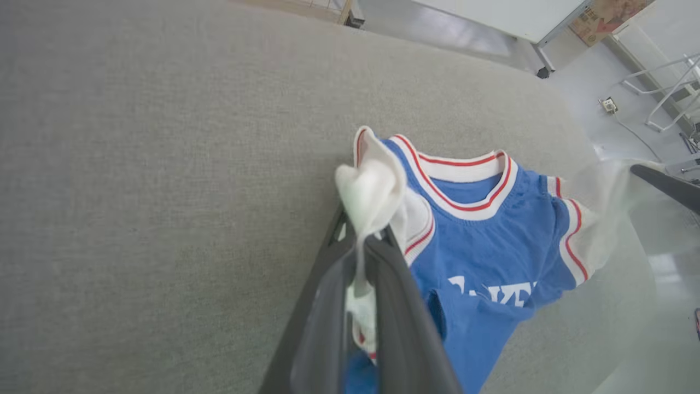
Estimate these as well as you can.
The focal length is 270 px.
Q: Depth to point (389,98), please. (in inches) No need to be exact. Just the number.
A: 11
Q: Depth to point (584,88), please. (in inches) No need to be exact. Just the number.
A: 66
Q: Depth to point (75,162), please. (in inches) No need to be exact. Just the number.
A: 6
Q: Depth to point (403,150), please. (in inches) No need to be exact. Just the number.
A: 10
